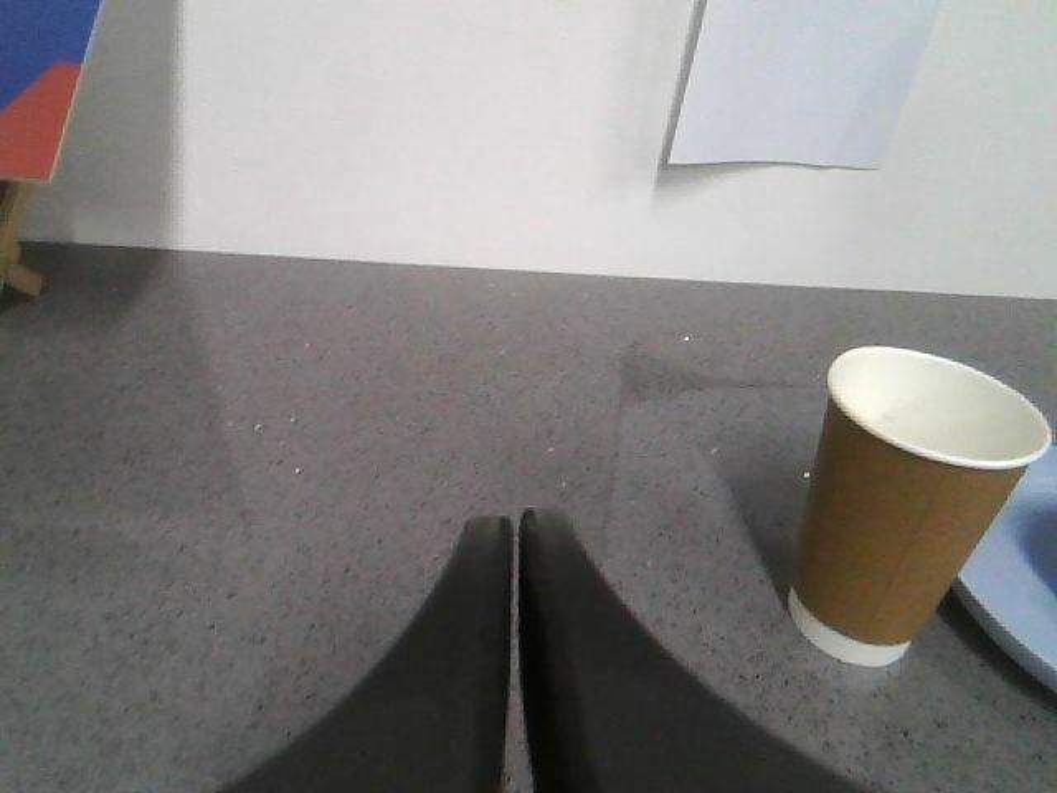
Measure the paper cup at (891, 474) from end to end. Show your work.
True size: about 14.4 cm
Opposite edges: (793, 617), (967, 366)
Size in pixels = sqrt((967 - 793)^2 + (617 - 366)^2) = 305 px
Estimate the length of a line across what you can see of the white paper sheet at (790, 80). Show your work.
True size: about 17.5 cm
Opposite edges: (689, 78), (909, 84)
Size in pixels = sqrt((909 - 689)^2 + (84 - 78)^2) = 220 px
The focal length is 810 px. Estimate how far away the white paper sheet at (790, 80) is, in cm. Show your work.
Depth = focal length * true size / size in pixels = 810 * 17.5 / 220 = 64.4 cm
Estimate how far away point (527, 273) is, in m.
0.732
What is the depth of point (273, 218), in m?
0.702
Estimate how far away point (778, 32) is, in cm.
62.7
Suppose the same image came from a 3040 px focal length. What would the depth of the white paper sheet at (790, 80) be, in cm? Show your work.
Depth = focal length * true size / size in pixels = 3040 * 17.5 / 220 = 241.8 cm
